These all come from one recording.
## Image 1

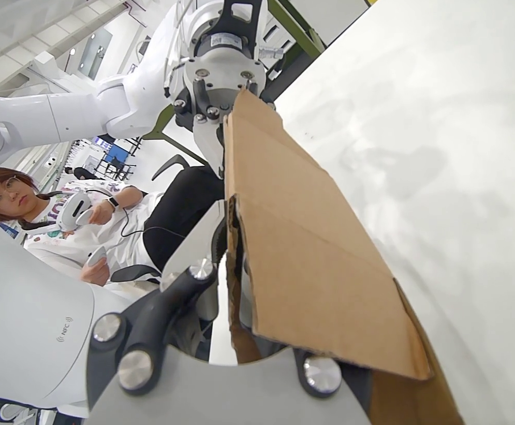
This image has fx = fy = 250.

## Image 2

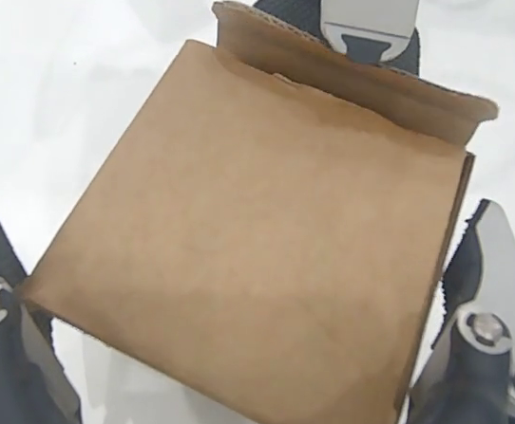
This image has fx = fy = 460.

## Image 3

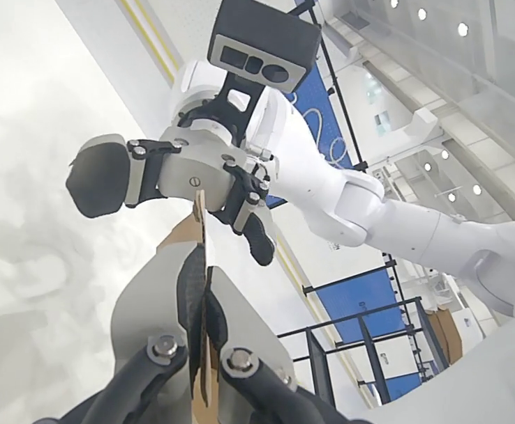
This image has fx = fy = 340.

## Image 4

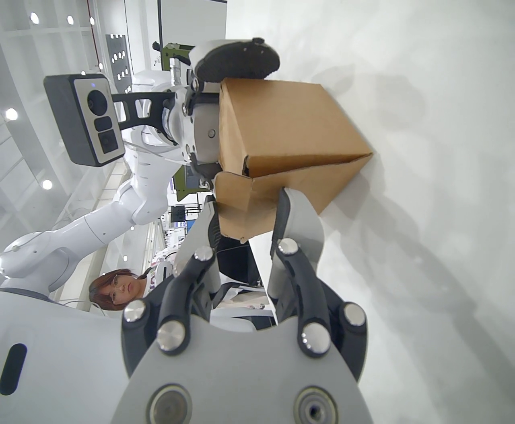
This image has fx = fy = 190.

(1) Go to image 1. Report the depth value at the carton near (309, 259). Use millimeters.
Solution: Approx. 86 mm
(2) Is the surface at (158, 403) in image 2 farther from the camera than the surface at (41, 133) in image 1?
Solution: No
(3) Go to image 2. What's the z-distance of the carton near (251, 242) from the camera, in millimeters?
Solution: Approx. 101 mm
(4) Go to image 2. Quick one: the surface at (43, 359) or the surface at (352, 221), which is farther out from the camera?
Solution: The surface at (352, 221)
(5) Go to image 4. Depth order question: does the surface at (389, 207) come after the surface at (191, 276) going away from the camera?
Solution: Yes
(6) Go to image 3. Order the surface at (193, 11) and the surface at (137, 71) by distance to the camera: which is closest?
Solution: The surface at (137, 71)
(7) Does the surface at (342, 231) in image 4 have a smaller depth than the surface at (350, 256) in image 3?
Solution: Yes
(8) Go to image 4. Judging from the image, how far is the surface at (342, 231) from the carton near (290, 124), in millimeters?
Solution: Approx. 90 mm
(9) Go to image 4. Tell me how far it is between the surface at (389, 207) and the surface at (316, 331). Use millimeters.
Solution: Approx. 86 mm
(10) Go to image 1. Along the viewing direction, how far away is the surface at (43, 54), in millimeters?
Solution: Approx. 3726 mm
